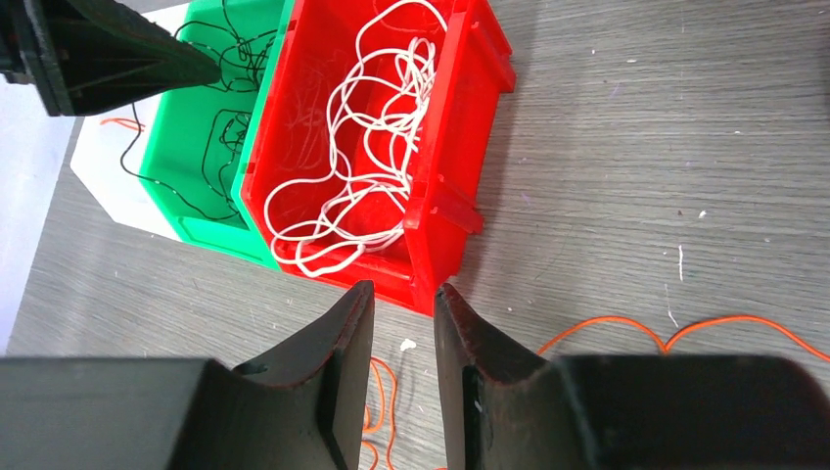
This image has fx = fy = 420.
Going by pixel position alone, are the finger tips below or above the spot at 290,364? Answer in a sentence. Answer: The finger tips appear above the spot at 290,364 in the photo.
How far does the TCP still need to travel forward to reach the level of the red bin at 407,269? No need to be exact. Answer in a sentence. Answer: Moving straight along its axis, the tool tip reaches the level of the red bin at 407,269 after 0.05 m.
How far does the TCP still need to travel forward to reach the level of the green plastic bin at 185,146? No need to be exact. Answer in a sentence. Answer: Moving straight along its axis, the tool tip reaches the level of the green plastic bin at 185,146 after 0.18 m.
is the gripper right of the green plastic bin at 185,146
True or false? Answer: True
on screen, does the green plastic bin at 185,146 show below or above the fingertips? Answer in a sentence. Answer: The green plastic bin at 185,146 appears above the fingertips in the image.
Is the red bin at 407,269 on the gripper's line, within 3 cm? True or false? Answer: False
